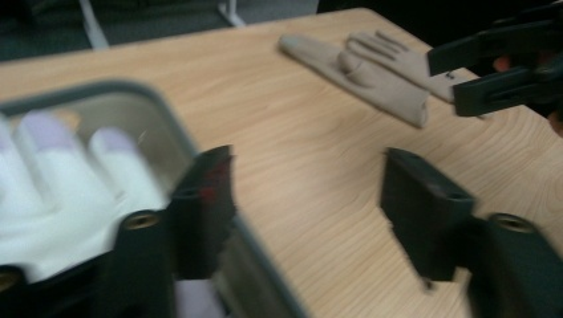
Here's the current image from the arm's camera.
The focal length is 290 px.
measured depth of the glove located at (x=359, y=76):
40.0 cm
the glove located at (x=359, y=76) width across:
4.7 cm
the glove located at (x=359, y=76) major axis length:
23.5 cm
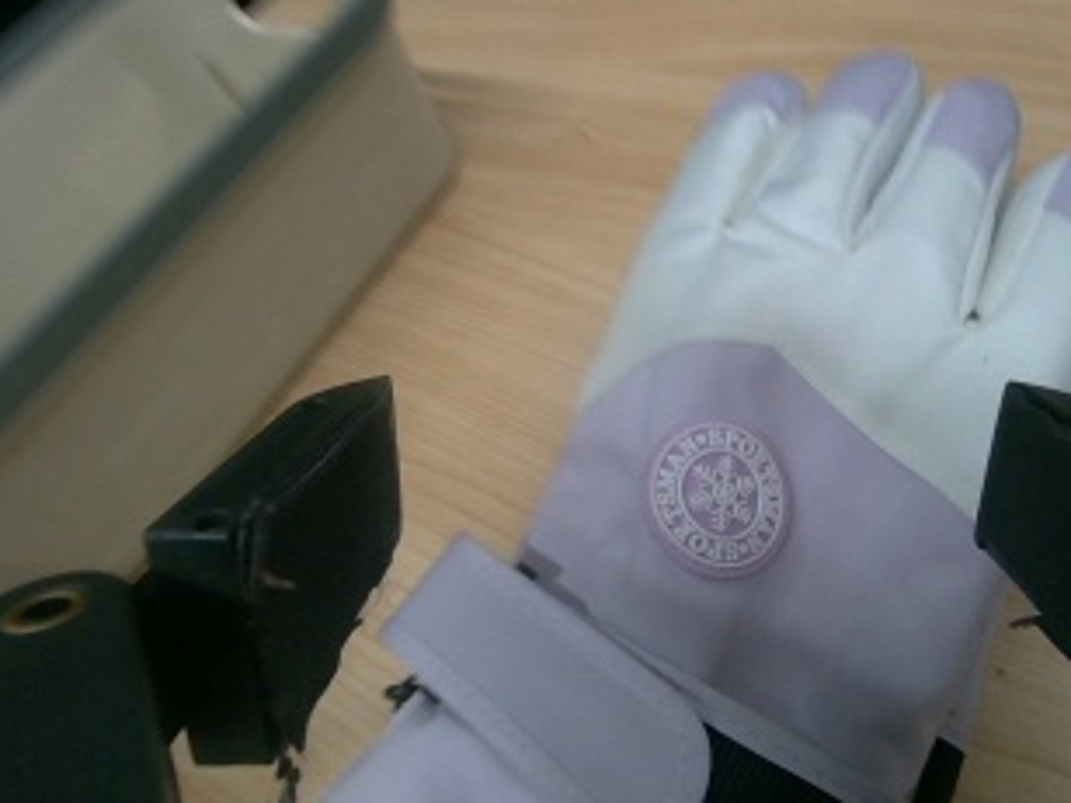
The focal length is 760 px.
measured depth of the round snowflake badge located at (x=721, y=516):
14.4 cm
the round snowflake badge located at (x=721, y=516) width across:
2.6 cm
